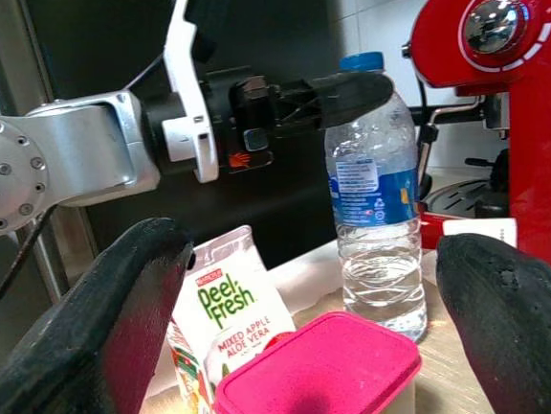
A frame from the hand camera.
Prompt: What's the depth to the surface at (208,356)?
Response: around 23cm

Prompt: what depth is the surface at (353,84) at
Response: around 23cm

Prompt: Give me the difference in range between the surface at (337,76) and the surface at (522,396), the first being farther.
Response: around 17cm

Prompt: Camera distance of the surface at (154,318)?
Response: around 8cm

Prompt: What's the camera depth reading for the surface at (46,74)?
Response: around 44cm

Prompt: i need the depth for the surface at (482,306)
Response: around 8cm

